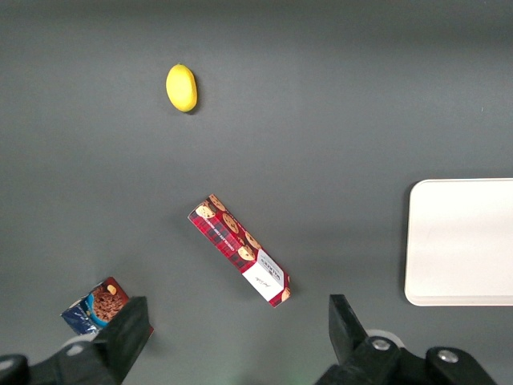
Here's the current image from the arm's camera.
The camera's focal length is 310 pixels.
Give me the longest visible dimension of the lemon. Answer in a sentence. It measures roughly 8.5 cm.
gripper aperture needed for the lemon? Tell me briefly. 5.5 cm wide.
